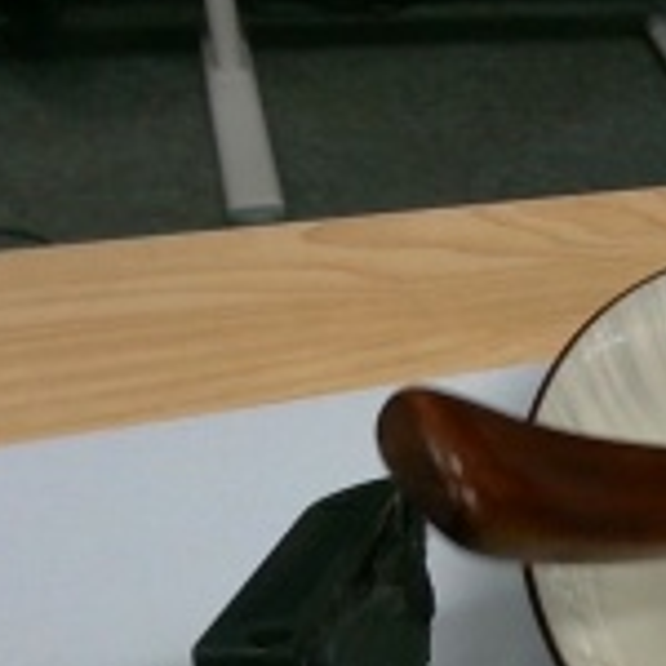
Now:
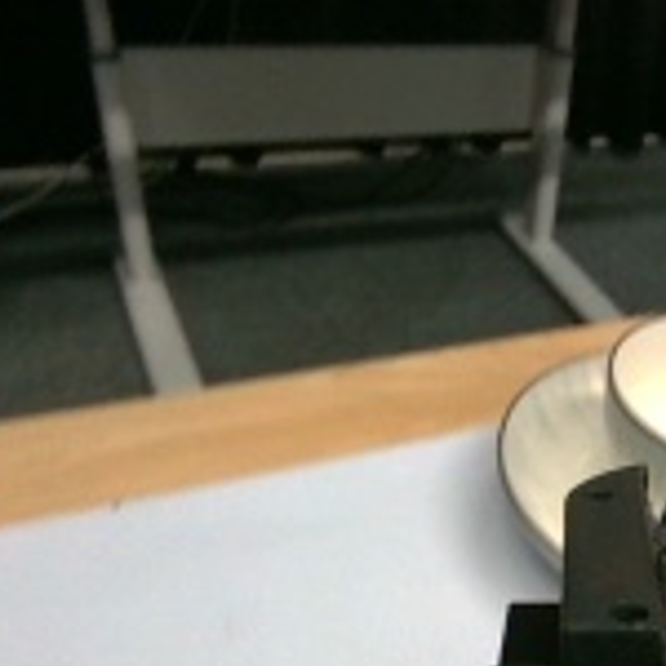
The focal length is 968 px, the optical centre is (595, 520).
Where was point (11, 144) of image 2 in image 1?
out of view
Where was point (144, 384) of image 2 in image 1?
[219, 193]
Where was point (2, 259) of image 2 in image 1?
[81, 31]
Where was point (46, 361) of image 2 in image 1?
[115, 156]
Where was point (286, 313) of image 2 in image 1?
[387, 119]
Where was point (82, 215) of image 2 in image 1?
out of view
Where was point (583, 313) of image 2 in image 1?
out of view
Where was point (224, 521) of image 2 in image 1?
out of view
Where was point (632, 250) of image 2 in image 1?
out of view
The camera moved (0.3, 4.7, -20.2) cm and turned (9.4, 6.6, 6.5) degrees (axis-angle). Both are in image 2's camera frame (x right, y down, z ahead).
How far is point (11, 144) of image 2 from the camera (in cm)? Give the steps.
In image 1: out of view, so can't triangulate
Estimated depth ≈ 187.2 cm
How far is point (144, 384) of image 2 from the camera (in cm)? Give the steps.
In image 1: (219, 193)
Lens distortion: small
With the camera's turn undone = (219, 193) rotated by (-9.4, -6.6, -6.5) degrees = (75, 400)
Shift in x = 75 - 144 = -69 px
Pixels from centre = 75 - 595 = -520 px
Depth = (focal length × move right - pixels from centre × move ahead) / shift = (968 × 0.3 - (-520) × (-20.2)) / (-69) = (290.4 - 10504) / (-69) = -10213.6 / (-69) = 148.0 cm
